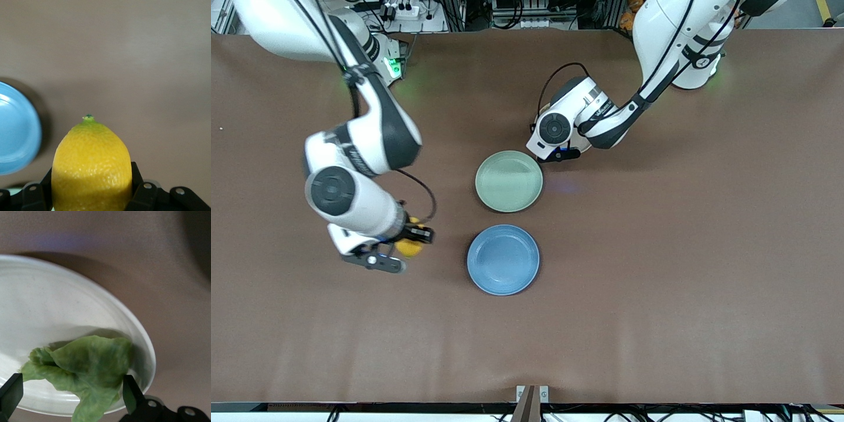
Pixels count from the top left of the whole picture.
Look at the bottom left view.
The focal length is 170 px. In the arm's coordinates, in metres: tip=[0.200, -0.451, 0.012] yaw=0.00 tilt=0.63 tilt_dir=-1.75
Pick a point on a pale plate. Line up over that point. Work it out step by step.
Pale plate: pixel (8, 312)
Spot straight below the gripper: (73, 382)
Error right in the image ≈ -0.052 m
Error up in the image ≈ 0.069 m
Image right, in the arm's axes = (cos(yaw), sin(yaw)) = (cos(0.00), sin(0.00)) = (1.000, 0.000)
Image up, in the arm's axes = (-sin(yaw), cos(yaw)) = (0.000, 1.000)
Move = error right × image right + error up × image up = -0.052 × (1.000, 0.000) + 0.069 × (0.000, 1.000) = (-0.052, 0.069) m
New position = tip + move = (0.200, -0.451) + (-0.052, 0.069) = (0.148, -0.382) m
Length of the move = √((-0.052)² + 0.069²) = 0.086 m
Already lined up (within 0.02 m)? 0.086 ≥ 0.02, so no
